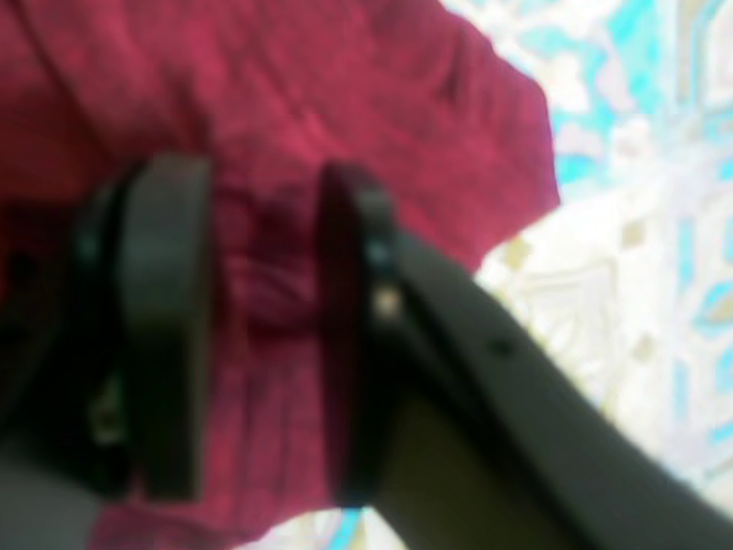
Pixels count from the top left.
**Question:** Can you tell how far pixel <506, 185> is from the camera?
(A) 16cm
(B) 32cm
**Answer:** A

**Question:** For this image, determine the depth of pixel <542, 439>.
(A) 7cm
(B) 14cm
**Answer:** A

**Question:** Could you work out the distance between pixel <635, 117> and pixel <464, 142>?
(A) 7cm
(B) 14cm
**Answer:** A

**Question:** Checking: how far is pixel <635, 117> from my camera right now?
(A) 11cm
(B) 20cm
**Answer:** B

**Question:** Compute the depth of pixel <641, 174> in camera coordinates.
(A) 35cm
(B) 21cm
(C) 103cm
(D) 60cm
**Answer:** B

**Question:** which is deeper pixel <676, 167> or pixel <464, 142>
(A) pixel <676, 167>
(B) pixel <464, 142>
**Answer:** A

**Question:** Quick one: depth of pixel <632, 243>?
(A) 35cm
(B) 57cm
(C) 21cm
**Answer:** C

